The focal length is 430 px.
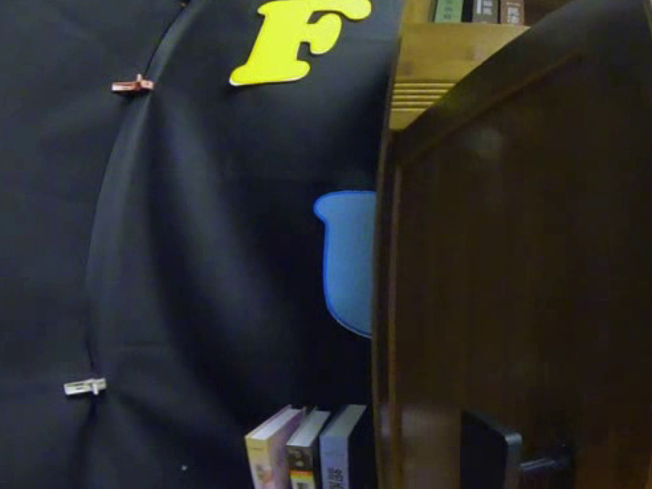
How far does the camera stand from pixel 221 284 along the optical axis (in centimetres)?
86.1

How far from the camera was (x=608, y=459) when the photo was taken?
0.313 ft

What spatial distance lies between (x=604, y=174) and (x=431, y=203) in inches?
6.71

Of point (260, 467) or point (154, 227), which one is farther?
point (154, 227)

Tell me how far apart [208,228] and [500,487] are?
33.44 inches

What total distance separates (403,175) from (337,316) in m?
0.503

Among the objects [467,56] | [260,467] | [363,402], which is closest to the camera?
[467,56]

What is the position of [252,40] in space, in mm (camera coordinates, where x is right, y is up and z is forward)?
(-225, 562, 927)

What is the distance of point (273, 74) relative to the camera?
0.896 m

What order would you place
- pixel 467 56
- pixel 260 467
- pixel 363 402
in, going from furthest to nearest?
pixel 363 402 → pixel 260 467 → pixel 467 56

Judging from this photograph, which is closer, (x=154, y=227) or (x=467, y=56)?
(x=467, y=56)

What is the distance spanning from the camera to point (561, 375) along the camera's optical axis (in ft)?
0.424

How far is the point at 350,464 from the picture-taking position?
49.8 centimetres

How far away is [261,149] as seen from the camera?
87.3 cm

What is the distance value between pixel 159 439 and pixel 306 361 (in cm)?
43.6

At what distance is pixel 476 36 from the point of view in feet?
1.162

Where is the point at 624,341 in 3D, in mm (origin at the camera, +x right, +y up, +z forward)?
(88, -31, 100)

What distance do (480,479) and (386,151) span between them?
1.071 ft

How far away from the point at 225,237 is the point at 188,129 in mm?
305

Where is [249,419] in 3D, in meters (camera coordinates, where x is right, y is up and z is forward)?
(-0.186, -0.403, 0.833)

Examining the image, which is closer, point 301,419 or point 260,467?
point 260,467

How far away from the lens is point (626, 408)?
0.094m

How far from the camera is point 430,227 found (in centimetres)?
28.7
